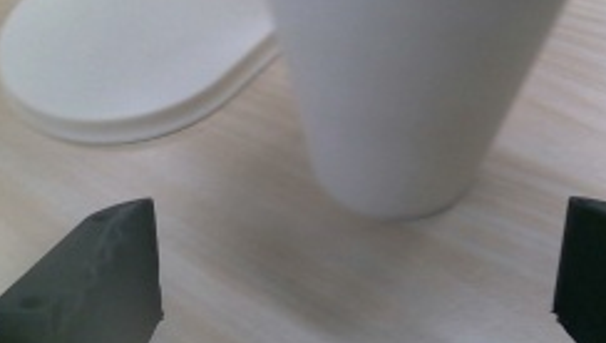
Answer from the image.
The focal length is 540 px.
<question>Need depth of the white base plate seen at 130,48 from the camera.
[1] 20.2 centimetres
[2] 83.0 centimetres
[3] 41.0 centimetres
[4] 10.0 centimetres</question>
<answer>[1]</answer>
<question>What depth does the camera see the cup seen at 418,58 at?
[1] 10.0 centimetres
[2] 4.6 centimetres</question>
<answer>[1]</answer>
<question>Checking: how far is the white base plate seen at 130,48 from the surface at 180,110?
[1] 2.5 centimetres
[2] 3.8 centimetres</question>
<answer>[2]</answer>
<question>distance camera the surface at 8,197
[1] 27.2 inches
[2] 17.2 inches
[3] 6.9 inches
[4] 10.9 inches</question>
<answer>[3]</answer>
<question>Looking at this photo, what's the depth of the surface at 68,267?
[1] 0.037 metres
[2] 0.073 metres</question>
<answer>[2]</answer>
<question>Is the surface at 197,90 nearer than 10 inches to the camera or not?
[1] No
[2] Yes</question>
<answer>[2]</answer>
